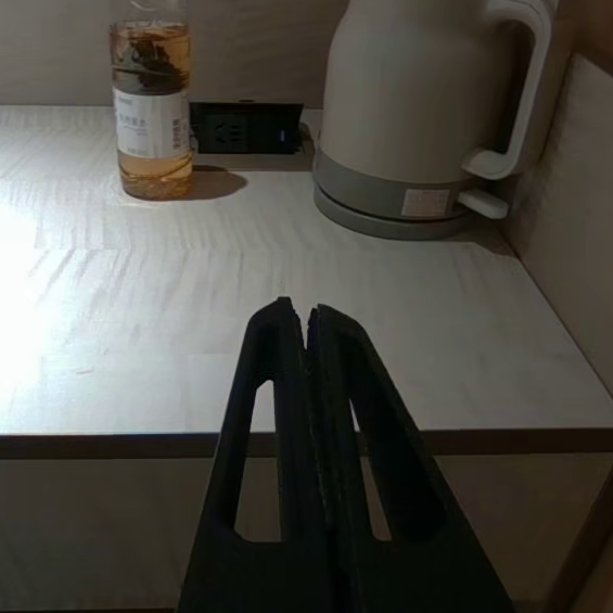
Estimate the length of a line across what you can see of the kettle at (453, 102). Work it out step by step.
Real size ~ 16.8 cm
Edge pixels: (326, 85), (550, 116)
Size in pixels = sqrt((550 - 326)**2 + (116 - 85)**2) = 226 px
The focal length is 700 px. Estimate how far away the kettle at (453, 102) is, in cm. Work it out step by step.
Distance = focal length * real size / size in pixels = 700 * 16.8 / 226 = 52.0 cm
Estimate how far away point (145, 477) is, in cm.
40.1
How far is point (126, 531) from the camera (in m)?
0.428
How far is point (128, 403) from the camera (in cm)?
40.3
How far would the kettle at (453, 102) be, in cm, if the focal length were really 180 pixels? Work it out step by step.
Distance = focal length * real size / size in pixels = 180 * 16.8 / 226 = 13.4 cm
